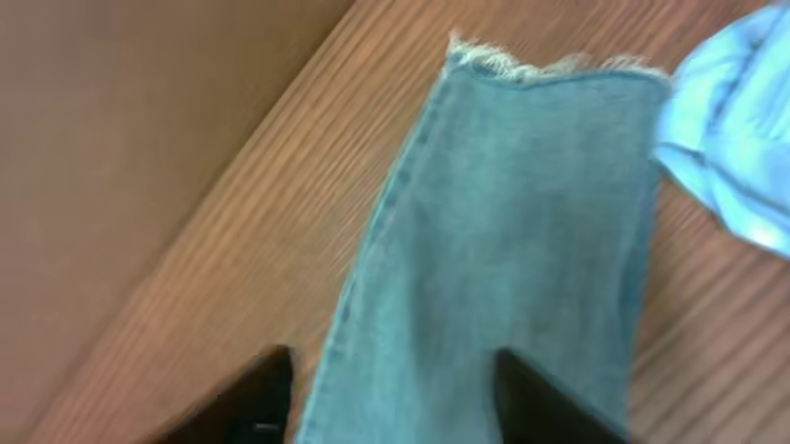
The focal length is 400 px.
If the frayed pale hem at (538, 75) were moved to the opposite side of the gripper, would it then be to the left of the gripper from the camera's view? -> Yes
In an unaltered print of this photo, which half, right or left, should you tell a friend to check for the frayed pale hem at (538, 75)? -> Right
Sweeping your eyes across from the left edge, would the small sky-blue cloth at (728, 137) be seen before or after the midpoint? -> After
